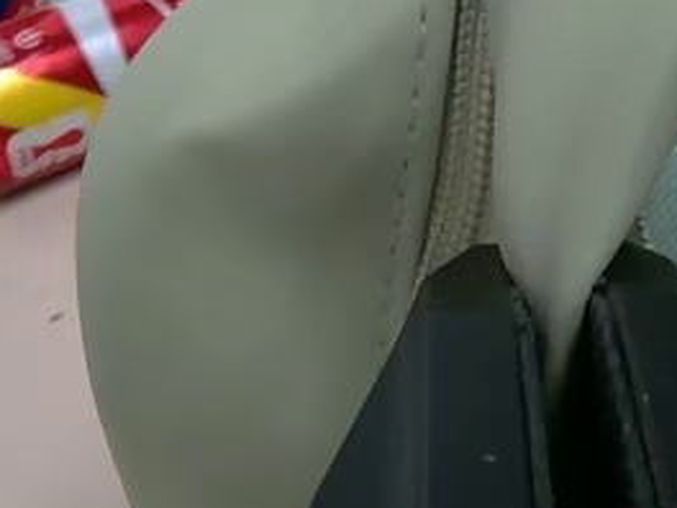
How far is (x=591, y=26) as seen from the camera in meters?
0.091

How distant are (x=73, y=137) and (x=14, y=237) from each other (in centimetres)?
3.8

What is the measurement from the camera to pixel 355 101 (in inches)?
4.07

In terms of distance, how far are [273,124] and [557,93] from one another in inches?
1.23

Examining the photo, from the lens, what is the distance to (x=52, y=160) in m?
0.346

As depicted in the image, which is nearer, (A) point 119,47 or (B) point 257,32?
(B) point 257,32

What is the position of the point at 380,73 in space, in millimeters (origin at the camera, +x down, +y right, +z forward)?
(-18, 4, 102)

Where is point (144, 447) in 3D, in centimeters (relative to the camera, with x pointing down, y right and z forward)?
(2.4, -2.4, 13.1)

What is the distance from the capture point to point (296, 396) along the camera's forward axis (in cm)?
11.9

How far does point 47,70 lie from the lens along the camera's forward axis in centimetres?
33.6

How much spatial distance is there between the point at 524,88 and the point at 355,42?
0.020 m

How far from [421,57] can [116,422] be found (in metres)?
0.062

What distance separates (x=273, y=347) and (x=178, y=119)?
0.028 m

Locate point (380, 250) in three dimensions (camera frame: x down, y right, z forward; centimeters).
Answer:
(-0.1, 0.5, 10.9)

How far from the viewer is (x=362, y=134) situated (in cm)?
10.5

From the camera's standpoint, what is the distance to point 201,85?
113mm

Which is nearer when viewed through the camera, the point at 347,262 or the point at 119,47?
the point at 347,262

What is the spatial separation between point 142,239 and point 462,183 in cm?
3.9

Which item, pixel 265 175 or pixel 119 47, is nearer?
pixel 265 175

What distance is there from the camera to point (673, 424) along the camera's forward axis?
0.065m

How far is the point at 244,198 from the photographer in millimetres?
112
